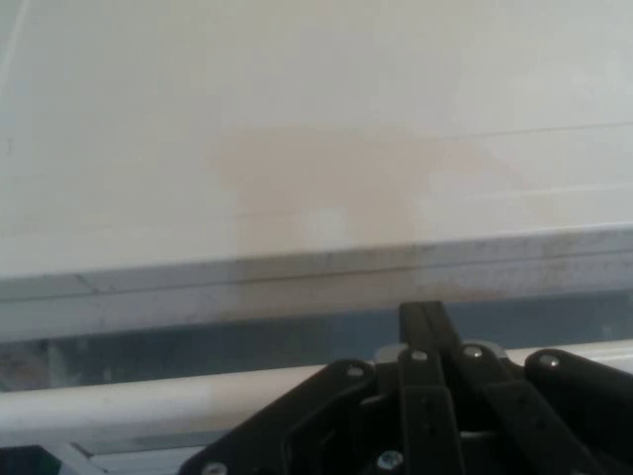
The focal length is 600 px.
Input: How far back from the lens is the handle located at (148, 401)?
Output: 8.7 inches, roughly.
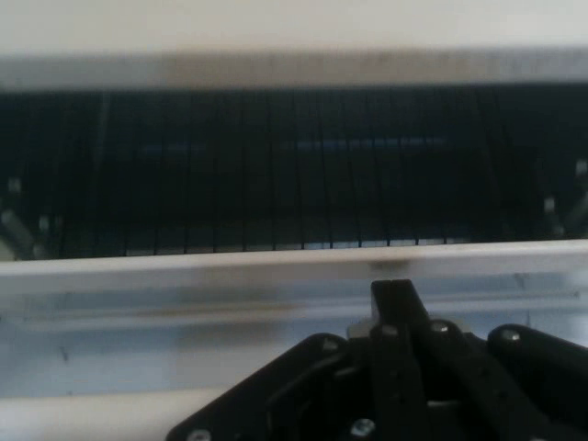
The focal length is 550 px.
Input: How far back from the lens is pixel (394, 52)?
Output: 7.7 inches, roughly.
